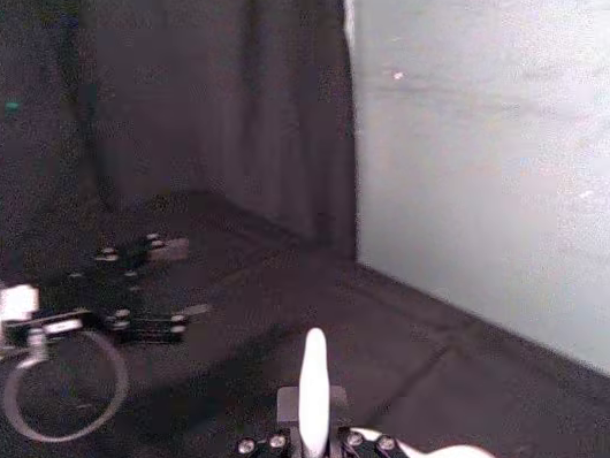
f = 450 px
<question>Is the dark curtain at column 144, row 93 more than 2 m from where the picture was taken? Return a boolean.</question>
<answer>false</answer>
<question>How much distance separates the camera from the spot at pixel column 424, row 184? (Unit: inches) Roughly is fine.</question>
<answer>about 33 in</answer>
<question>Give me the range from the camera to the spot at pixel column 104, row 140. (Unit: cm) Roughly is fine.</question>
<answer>about 75 cm</answer>
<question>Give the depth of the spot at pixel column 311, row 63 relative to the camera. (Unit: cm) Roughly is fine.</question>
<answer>about 83 cm</answer>
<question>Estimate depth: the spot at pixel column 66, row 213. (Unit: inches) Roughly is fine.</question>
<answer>about 30 in</answer>
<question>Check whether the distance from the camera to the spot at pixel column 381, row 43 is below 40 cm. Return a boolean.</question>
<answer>false</answer>
